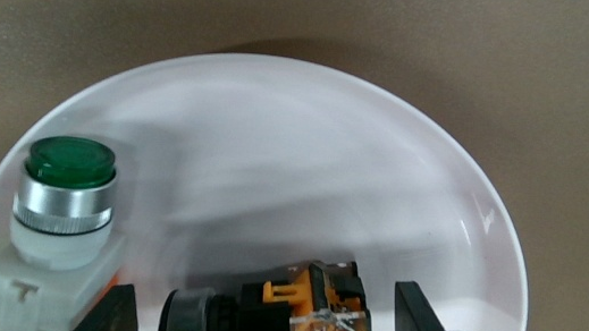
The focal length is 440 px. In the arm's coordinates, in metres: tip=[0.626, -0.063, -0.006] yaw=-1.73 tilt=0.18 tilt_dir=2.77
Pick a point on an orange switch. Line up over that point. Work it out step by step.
Orange switch: at (292, 327)
Going straight down, the gripper lands at: (265, 290)
Offset right in the picture ≈ 0.012 m
Offset up in the picture ≈ 0.003 m
Picture right, in the arm's axes = (cos(yaw), sin(yaw)) = (cos(-1.73), sin(-1.73)) = (-0.159, -0.987)
Picture up, in the arm's axes = (-sin(yaw), cos(yaw)) = (0.987, -0.159)
Move = offset right × picture right + offset up × picture up = 0.012 × (-0.159, -0.987) + 0.003 × (0.987, -0.159) = (0.001, -0.012) m
Goal = tip + move = (0.626, -0.063) + (0.001, -0.012) = (0.627, -0.075) m
Length of the move = √(0.001² + (-0.012)²) = 0.012 m
Lined up before moving (within 0.02 m)? 0.012 < 0.02, so yes
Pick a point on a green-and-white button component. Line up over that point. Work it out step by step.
Green-and-white button component: at (55, 232)
Going straight down, the gripper lands at: (265, 290)
Offset right in the picture ≈ -0.056 m
Offset up in the picture ≈ 0.041 m
Picture right, in the arm's axes = (cos(yaw), sin(yaw)) = (cos(-1.73), sin(-1.73)) = (-0.159, -0.987)
Picture up, in the arm's axes = (-sin(yaw), cos(yaw)) = (0.987, -0.159)
Move = offset right × picture right + offset up × picture up = -0.056 × (-0.159, -0.987) + 0.041 × (0.987, -0.159) = (0.049, 0.049) m
Goal = tip + move = (0.626, -0.063) + (0.049, 0.049) = (0.675, -0.014) m
Length of the move = √(0.049² + 0.049²) = 0.069 m
Lined up before moving (within 0.02 m)? 0.069 ≥ 0.02, so no
